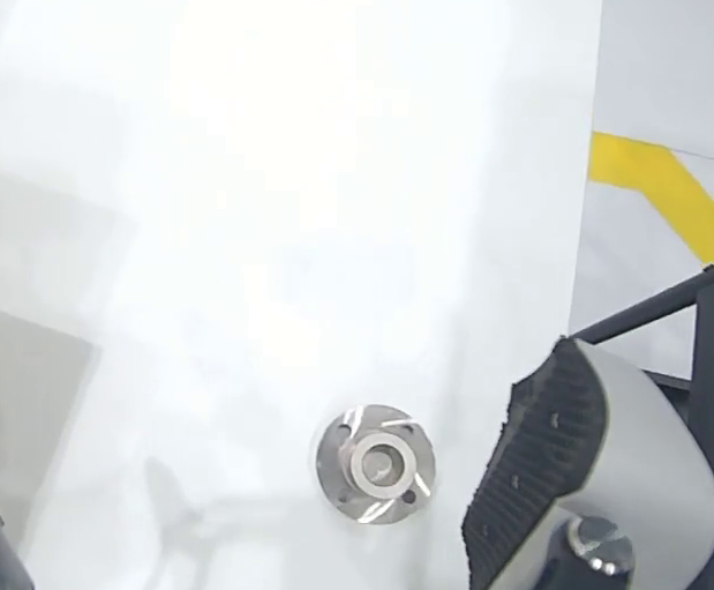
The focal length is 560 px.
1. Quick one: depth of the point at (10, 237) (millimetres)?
It's about 276 millimeters away.
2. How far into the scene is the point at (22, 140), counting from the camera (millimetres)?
About 292 millimeters from the camera.
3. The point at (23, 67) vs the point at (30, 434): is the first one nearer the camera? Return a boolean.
False
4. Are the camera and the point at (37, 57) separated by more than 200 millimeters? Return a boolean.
True
